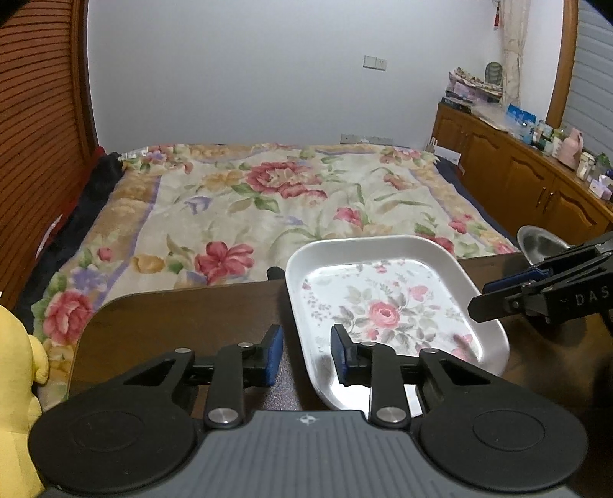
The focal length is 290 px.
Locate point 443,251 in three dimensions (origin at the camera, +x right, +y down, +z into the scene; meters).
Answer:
(0.112, -0.011, 0.223)

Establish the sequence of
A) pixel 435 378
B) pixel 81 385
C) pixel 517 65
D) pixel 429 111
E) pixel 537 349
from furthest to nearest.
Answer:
pixel 429 111 → pixel 517 65 → pixel 537 349 → pixel 81 385 → pixel 435 378

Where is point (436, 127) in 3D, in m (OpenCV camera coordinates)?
(0.921, -1.009, 1.767)

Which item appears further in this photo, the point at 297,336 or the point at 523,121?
the point at 523,121

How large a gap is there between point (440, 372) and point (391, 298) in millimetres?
130

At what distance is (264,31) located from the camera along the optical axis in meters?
1.19

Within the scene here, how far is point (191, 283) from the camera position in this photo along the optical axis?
0.53 metres

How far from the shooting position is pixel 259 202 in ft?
2.49

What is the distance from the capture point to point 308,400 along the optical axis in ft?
0.48

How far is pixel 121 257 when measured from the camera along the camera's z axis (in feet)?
1.71

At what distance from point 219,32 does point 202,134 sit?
0.66 metres

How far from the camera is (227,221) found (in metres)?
0.68

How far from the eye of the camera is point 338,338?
0.12 meters

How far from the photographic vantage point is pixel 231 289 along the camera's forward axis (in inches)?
7.84

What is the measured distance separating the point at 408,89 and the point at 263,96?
97.4 centimetres

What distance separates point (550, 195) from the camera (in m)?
0.97

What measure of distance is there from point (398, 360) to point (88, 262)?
0.62 metres

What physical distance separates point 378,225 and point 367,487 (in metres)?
0.75

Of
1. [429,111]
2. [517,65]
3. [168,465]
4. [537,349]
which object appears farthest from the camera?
[429,111]

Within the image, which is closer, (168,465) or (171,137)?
(168,465)

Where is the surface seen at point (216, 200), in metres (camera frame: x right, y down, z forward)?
(-0.261, -0.179, 0.748)

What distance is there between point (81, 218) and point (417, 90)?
2018mm
